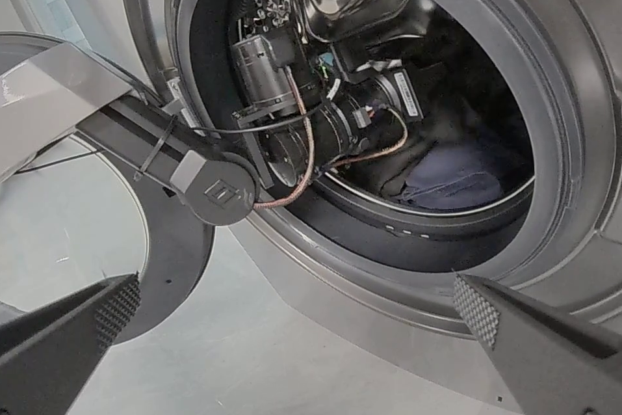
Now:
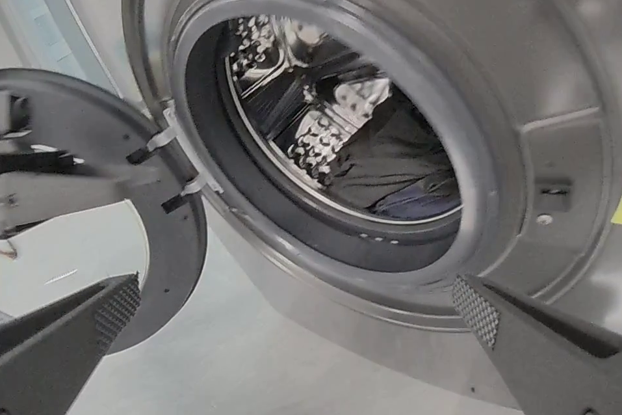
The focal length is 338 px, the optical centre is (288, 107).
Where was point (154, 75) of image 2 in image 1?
[156, 39]
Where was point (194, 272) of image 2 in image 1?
[199, 262]
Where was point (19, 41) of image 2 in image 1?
[33, 26]
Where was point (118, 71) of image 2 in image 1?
[118, 37]
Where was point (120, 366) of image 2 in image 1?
[121, 355]
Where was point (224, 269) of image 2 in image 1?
[232, 257]
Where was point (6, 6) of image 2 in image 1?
out of view
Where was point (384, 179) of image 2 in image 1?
[413, 164]
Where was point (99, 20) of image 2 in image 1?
out of view
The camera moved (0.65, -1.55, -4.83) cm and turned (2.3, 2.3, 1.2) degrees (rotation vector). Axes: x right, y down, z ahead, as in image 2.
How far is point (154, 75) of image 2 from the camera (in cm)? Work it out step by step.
Match in image 1: (156, 39)
Lens distortion: too large to triangulate
Depth ≈ 36.8 cm
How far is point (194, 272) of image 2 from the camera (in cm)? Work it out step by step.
Match in image 1: (199, 262)
Lens distortion: too large to triangulate
Depth ≈ 44.5 cm
